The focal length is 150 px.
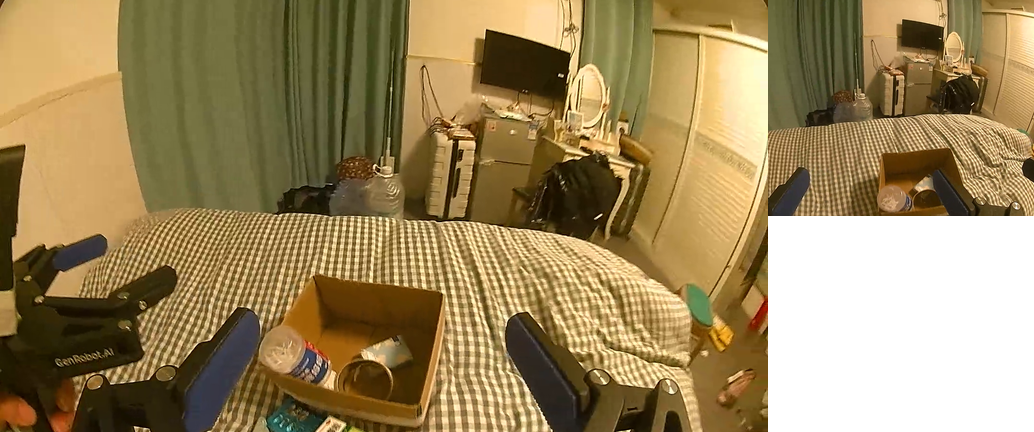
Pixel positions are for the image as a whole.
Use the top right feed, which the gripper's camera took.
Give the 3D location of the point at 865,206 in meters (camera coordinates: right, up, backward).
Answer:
(-0.094, -0.287, -0.363)

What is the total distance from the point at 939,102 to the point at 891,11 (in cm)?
153.9

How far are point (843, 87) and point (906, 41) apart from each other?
4.095ft

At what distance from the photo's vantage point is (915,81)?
82.01 inches

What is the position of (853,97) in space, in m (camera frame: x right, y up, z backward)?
(-0.716, 0.163, -2.210)

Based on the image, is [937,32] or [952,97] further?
[937,32]

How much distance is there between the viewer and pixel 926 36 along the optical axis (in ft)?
7.24

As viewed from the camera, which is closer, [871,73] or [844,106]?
[844,106]

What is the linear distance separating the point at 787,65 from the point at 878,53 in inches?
50.58

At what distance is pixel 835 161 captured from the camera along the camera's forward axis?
1.620ft

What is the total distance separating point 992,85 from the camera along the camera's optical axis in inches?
96.68

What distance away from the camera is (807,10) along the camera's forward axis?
60.68 inches

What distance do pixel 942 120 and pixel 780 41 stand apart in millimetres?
1625

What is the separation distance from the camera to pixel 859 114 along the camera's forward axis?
1.70 m

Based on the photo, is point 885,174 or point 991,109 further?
point 991,109

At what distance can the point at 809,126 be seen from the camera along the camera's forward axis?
5.699ft

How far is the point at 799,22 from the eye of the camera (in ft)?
4.99
